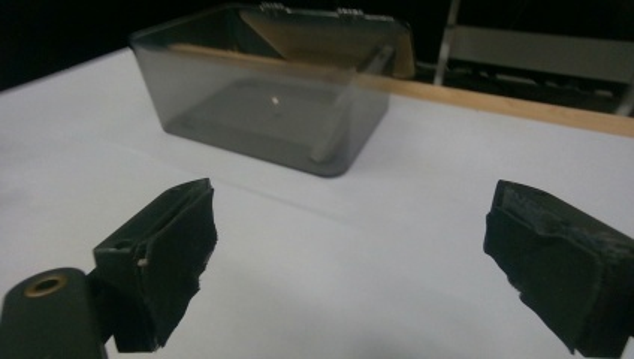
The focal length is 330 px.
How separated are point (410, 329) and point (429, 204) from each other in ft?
0.36

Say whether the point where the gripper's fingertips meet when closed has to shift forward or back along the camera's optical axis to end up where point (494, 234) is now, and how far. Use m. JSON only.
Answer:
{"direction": "back", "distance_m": 0.024}

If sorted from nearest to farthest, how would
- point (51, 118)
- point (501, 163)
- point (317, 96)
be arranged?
point (317, 96) < point (501, 163) < point (51, 118)

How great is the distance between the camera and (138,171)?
309mm

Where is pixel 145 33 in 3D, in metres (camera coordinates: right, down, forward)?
(-0.170, -0.145, 0.321)

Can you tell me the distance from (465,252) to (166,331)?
212mm

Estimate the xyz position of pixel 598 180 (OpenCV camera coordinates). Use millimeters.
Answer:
(248, 1, 283)

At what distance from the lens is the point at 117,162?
321 mm

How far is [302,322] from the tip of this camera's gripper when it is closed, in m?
0.11

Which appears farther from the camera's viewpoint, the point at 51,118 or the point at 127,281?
the point at 51,118

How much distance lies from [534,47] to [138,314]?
1.81 meters

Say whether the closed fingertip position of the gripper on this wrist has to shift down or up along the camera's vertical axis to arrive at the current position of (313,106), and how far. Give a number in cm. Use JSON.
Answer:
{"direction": "up", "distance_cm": 6.2}

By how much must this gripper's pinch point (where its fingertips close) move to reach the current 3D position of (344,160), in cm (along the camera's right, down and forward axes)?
(1.6, -2.3, 17.5)

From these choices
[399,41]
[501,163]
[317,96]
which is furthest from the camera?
[399,41]

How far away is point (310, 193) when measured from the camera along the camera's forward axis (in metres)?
0.28

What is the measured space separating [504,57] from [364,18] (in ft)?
4.81

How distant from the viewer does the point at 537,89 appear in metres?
1.83

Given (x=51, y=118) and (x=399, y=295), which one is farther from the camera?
(x=51, y=118)

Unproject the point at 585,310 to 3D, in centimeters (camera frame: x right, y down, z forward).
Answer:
(5.2, 2.5, 6.2)

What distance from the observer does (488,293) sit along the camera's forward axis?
0.668ft

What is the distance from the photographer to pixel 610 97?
1687 millimetres

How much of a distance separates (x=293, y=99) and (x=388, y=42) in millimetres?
166

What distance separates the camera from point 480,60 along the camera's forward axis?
5.087ft

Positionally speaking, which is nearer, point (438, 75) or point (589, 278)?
point (589, 278)

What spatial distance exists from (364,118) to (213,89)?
138mm

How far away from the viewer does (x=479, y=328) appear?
0.614 feet

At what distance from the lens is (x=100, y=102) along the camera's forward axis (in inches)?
16.86
